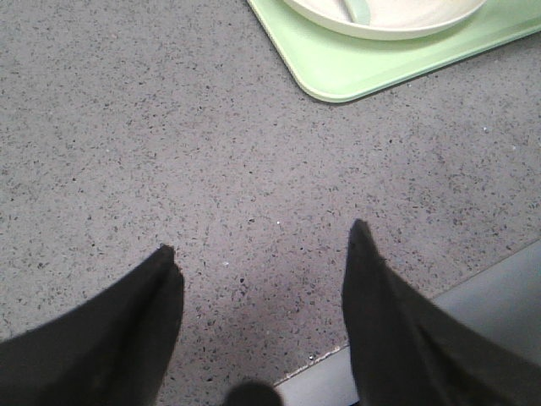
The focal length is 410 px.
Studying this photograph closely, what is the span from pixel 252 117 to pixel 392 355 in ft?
0.868

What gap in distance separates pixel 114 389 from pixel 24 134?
29.6 cm

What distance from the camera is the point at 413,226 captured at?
0.295 meters

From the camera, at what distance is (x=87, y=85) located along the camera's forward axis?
13.35 inches

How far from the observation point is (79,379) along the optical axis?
6.6 centimetres

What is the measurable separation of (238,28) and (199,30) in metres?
0.035

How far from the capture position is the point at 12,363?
64 millimetres

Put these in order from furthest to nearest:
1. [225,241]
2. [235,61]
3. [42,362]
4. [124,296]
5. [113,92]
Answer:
1. [235,61]
2. [113,92]
3. [225,241]
4. [124,296]
5. [42,362]

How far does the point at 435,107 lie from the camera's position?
1.135ft

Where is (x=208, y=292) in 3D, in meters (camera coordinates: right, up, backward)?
(-0.040, -0.069, -0.267)

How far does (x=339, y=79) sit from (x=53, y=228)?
247mm

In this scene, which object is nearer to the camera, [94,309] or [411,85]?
[94,309]

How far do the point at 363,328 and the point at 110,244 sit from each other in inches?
8.60

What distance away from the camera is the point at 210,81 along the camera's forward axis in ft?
1.139

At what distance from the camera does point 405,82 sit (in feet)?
1.172

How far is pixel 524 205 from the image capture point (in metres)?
0.306

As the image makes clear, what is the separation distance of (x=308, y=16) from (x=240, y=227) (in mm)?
198

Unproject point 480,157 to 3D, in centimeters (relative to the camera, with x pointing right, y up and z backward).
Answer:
(16.3, 2.1, -32.5)

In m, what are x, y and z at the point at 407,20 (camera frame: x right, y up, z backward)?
(0.127, 0.153, -0.391)

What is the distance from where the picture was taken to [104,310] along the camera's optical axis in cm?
8.0

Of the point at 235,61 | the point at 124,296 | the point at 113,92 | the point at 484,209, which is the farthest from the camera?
the point at 235,61

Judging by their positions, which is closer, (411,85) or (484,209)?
(484,209)

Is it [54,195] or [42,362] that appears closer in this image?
[42,362]
